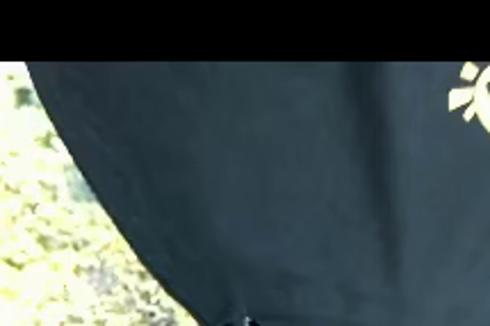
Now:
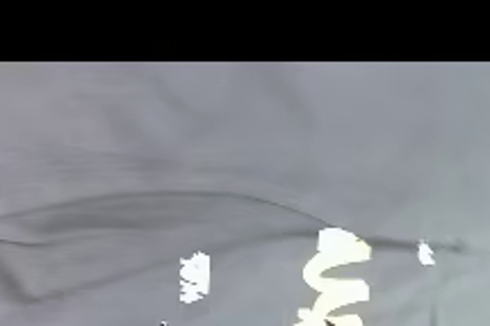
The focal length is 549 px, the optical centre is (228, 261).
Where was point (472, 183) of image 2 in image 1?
out of view
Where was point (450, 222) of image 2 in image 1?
out of view
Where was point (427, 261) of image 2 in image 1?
out of view
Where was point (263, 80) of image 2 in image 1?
out of view
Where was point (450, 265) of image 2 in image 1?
out of view
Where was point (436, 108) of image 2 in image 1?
out of view
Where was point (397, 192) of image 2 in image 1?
out of view
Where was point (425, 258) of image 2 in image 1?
out of view
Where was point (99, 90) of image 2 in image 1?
out of view
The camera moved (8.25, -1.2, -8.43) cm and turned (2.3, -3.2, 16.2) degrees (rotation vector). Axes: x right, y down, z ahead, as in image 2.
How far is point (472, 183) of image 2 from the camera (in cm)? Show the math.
In image 1: out of view, so can't triangulate
Depth by eye: about 39.6 cm
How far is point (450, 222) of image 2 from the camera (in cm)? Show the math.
In image 1: out of view, so can't triangulate
Depth by eye: about 39.3 cm
